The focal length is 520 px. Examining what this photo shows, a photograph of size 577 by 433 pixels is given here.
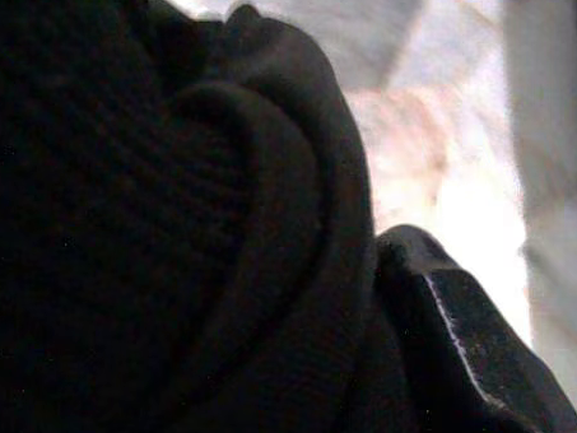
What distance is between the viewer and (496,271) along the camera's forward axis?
2.477ft

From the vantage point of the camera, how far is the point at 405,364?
2.56 inches

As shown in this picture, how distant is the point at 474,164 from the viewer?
2.565ft

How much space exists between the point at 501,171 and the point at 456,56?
190mm

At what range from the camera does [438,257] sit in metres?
0.08

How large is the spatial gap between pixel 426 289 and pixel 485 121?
2.628 ft

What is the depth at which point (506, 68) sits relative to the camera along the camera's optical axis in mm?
834

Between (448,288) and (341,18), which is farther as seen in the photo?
(341,18)

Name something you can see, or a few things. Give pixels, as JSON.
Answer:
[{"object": "black cloth", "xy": [107, 213]}]

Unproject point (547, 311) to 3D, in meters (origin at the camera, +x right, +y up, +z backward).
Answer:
(0.371, -0.137, -0.764)

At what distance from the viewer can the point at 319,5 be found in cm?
78.0

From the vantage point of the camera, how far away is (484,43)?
83.4 cm

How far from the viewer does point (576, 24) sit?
809mm

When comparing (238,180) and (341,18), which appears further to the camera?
(341,18)

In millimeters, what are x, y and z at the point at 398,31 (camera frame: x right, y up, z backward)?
(166, 282, -801)

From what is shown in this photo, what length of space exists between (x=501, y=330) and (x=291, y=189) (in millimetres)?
33

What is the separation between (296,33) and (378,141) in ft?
2.22
